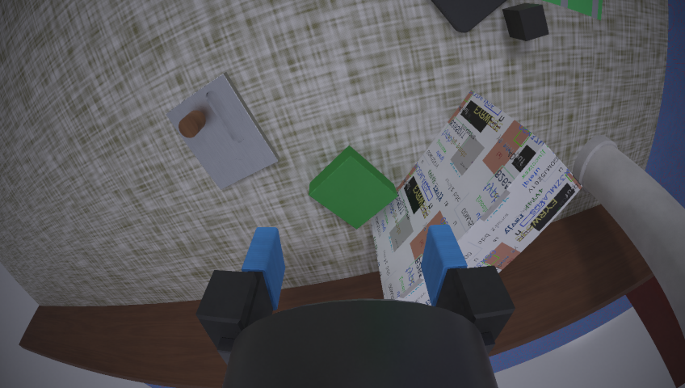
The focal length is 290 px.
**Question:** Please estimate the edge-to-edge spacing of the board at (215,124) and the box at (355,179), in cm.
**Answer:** 4.5 centimeters

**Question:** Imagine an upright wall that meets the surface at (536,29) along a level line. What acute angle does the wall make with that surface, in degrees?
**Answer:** 90 degrees

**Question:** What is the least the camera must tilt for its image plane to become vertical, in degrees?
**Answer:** 55 degrees

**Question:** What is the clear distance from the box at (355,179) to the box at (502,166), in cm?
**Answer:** 0.6 centimeters

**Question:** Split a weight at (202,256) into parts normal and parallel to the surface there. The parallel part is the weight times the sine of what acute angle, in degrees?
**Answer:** 0 degrees

